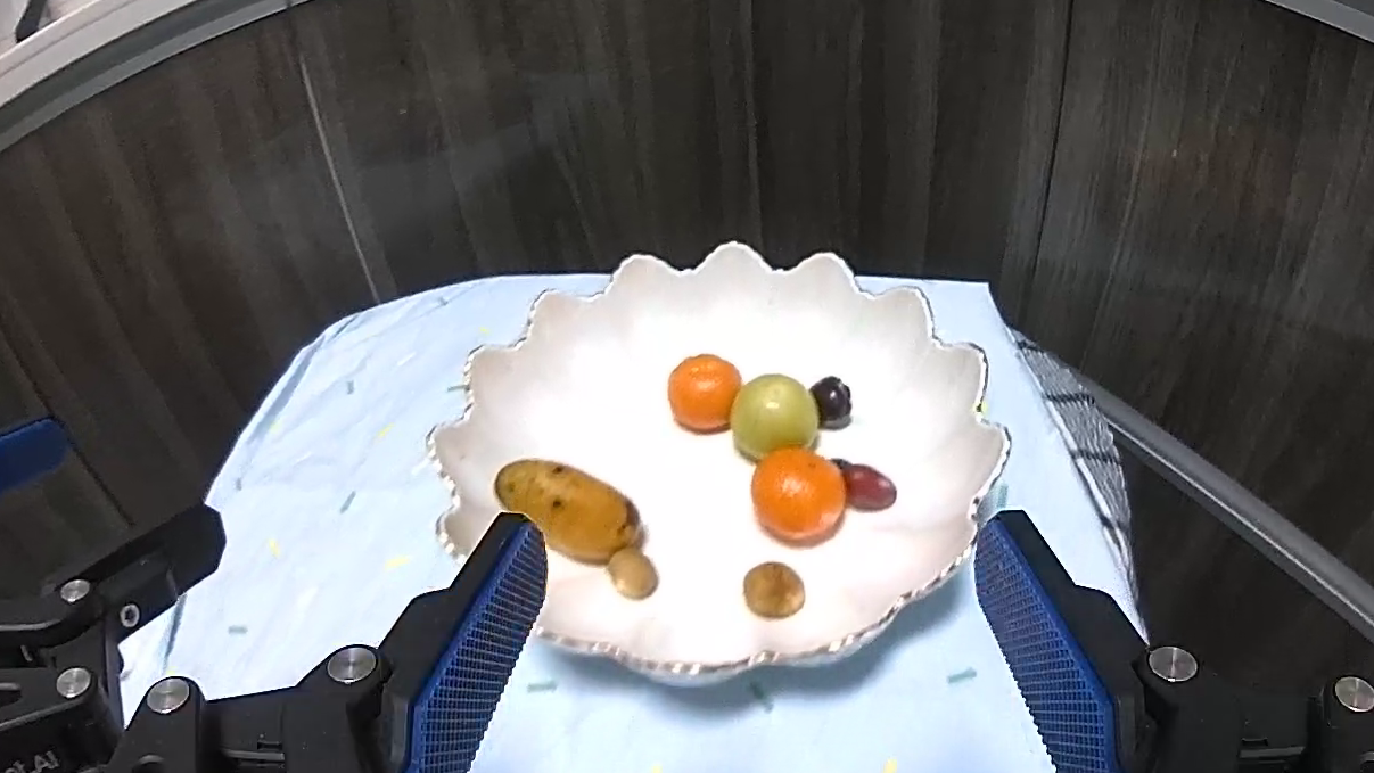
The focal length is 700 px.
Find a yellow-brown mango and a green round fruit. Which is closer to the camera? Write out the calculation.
Yellow-brown mango: at (568, 510), depth ≈ 31.1 cm
Green round fruit: at (773, 416), depth ≈ 36.6 cm
Compare the depths: 31.1 < 36.6
Closer to the camera: yellow-brown mango
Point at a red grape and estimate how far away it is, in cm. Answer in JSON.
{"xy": [871, 485], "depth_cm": 34.5}
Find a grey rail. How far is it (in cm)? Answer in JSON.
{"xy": [1317, 572], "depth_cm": 35.1}
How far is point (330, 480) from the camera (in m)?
0.383
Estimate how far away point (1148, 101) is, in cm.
36.6
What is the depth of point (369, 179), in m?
0.551
